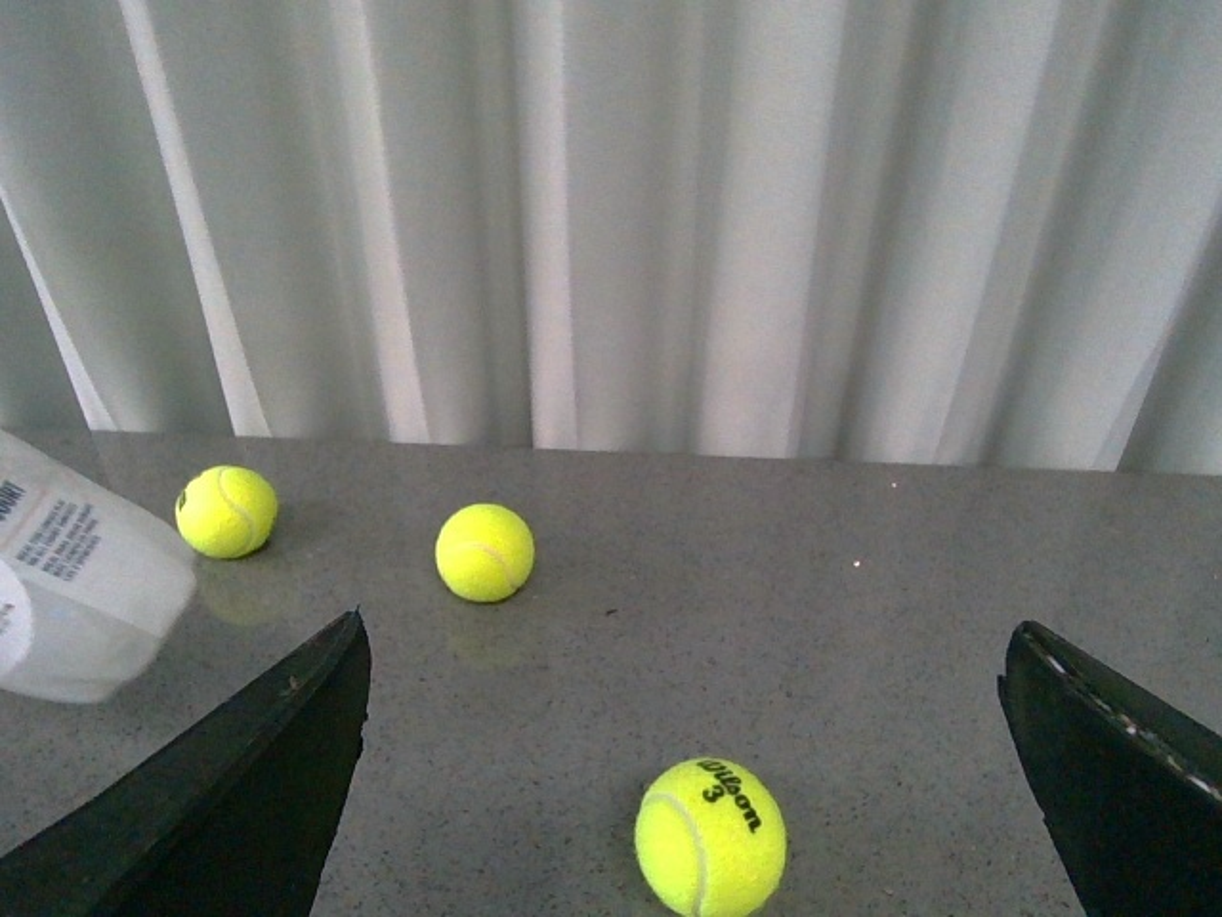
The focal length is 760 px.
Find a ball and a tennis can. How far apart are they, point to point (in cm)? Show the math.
Ball: at (707, 837), depth ≈ 31.2 cm
Tennis can: at (79, 591), depth ≈ 34.0 cm
Gap across the image ≈ 29.6 cm
Depth gap = 34.0 − 31.2 = 2.8 cm
Distance = √(gap across the image² + depth gap²) = √(29.6² + 2.8²) = 29.7 cm
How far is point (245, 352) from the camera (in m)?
0.68
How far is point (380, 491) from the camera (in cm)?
65.8
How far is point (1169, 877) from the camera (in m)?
0.07
